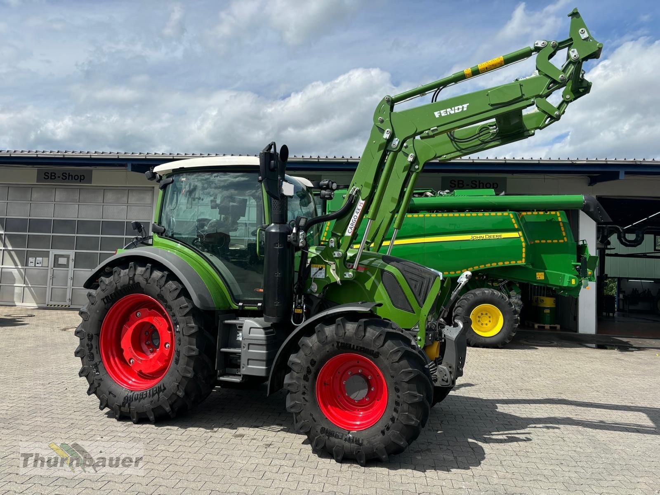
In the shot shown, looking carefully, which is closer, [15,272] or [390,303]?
[390,303]

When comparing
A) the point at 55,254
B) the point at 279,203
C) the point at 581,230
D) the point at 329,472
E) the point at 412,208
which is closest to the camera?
the point at 329,472

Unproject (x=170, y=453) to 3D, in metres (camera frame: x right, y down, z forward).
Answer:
(-1.25, 1.61, 3.69)

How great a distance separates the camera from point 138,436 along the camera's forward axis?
13.2ft

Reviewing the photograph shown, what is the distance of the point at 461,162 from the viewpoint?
12.5 metres

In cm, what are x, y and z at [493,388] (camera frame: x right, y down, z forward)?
(217, 187, 626)

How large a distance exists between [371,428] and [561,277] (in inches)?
310

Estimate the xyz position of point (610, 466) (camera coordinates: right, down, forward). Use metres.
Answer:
(2.23, 1.74, 3.75)

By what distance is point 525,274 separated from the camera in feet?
33.3

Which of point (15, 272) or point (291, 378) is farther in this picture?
point (15, 272)

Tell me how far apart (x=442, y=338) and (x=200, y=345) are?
2289 mm

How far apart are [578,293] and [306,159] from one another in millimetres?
7411

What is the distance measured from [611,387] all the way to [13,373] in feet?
26.8

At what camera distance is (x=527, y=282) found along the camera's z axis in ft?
33.5

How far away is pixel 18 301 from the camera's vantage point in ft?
49.0

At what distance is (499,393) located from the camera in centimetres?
597

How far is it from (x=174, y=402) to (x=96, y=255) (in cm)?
1202

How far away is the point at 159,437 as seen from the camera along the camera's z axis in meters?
4.03

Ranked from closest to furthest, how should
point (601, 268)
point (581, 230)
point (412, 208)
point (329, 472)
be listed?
point (329, 472), point (412, 208), point (581, 230), point (601, 268)

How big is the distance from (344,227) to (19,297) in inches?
573

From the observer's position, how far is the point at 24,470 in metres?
3.31

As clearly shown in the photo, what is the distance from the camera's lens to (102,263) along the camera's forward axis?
4.68 meters

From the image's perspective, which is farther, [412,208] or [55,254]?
[55,254]
